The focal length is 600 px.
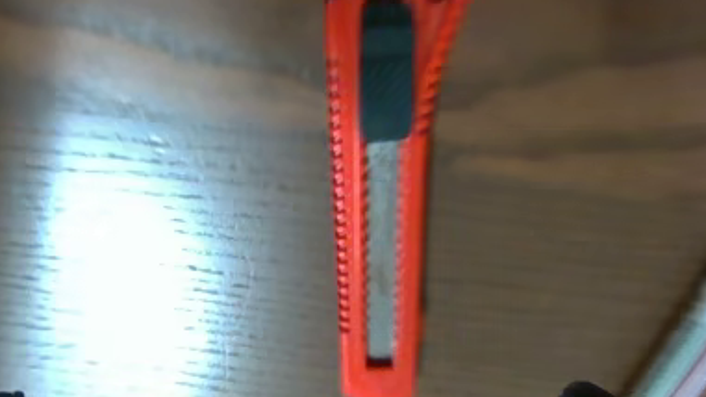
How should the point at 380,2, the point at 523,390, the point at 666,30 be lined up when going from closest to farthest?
the point at 380,2 < the point at 666,30 < the point at 523,390

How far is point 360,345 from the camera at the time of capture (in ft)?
0.61

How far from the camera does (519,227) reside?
0.18 m

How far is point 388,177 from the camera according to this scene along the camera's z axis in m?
0.17

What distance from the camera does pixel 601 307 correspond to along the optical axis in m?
0.20

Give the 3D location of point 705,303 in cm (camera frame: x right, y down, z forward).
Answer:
(10.5, 3.2, 19.2)

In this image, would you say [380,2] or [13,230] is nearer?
[380,2]

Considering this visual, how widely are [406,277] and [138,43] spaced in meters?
0.10

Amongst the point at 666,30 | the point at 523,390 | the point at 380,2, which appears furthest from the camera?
the point at 523,390

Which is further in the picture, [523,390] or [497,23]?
[523,390]

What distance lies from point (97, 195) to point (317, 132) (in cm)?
6.6

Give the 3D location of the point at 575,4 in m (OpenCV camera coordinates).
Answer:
(0.056, -0.049, 0.160)

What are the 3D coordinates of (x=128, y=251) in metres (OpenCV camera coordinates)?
(-0.068, 0.016, 0.176)

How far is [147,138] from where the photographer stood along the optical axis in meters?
0.16

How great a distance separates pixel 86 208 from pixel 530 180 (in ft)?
0.42

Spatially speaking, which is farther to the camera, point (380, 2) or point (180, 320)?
point (180, 320)

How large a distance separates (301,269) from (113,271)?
0.189 feet

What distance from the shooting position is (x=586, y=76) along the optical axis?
168mm

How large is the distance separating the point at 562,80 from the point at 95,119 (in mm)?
127

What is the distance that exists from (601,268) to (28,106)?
0.17 meters

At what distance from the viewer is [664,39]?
0.17 meters

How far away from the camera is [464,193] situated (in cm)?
17.9

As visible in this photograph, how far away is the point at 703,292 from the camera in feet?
0.65
